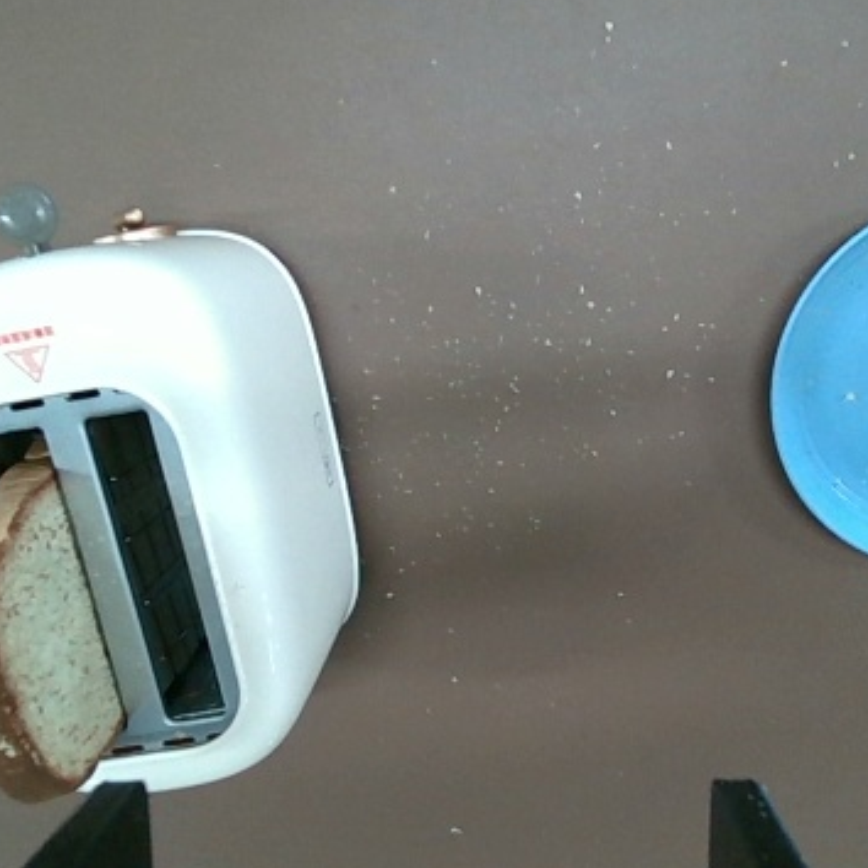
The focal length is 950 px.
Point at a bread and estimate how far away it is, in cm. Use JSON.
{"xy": [25, 670], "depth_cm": 31.3}
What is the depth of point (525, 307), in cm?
49.9
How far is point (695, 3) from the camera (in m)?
0.462
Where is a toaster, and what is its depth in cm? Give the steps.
Pixel: (150, 351)
Endpoints: (66, 249), (200, 781)
Size in the image = √((200 − 66)² + (781 − 249)²) = 549 px
Physical size ≈ 21.5 cm
Distance from the camera = focal length × physical size / size in the image = 950 × 21.5 / 549 = 37.2 cm
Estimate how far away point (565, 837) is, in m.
0.575
